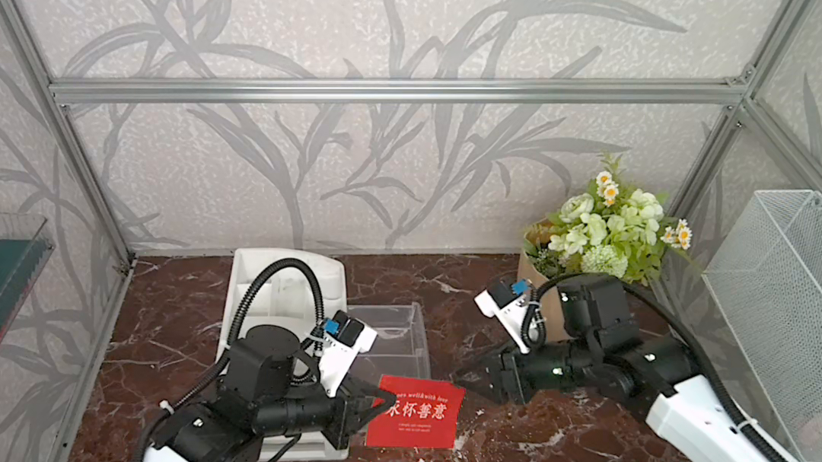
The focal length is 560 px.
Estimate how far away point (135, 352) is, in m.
1.071
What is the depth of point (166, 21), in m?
0.892
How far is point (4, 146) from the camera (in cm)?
88.5
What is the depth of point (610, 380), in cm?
55.9
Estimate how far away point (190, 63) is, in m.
0.943
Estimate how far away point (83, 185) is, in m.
1.088
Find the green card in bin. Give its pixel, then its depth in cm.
(1, 279), 69.4 cm
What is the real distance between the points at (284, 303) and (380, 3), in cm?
49.3
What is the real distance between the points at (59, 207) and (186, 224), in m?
0.250
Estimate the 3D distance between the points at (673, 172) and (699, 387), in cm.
74.9
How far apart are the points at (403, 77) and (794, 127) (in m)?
0.632
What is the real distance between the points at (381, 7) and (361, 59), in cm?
9.0
